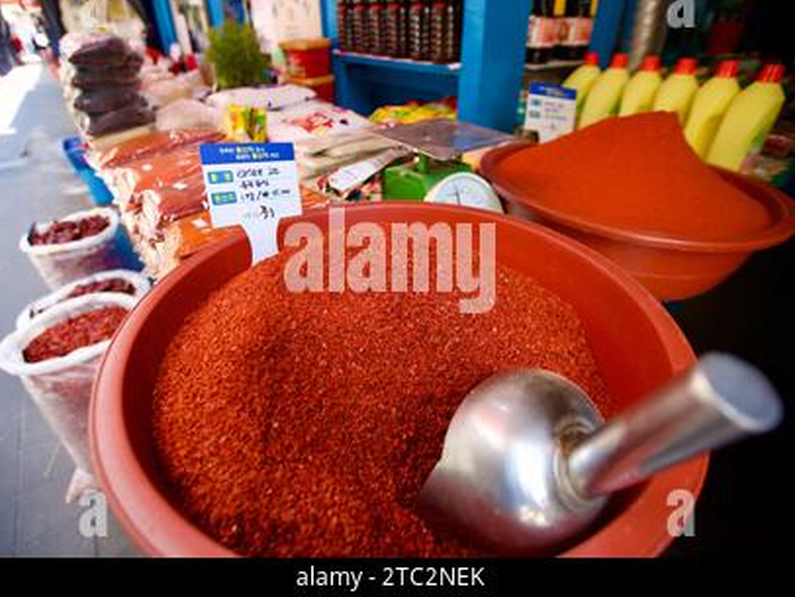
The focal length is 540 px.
**Question:** Distance of the yellow plastic bottle @ (748, 120) relative to the metal scoop @ (572, 455) (centimeters)?
**Answer:** 95.0

**Question:** How wide does the hand have to open to take the white price tag @ (251, 188) (centimeters)?
**Answer:** 11.5

**Question:** Tell me: the metal scoop @ (572, 455) or the white price tag @ (251, 188), which is nearer the camera?
**Answer:** metal scoop

**Question:** Estimate how far from the lens the yellow plastic bottle @ (748, 120) is. [centimeters]
**Answer:** 102.3

**Question:** how wide the metal scoop @ (572, 455) is (centimeters)?
**Answer:** 10.9

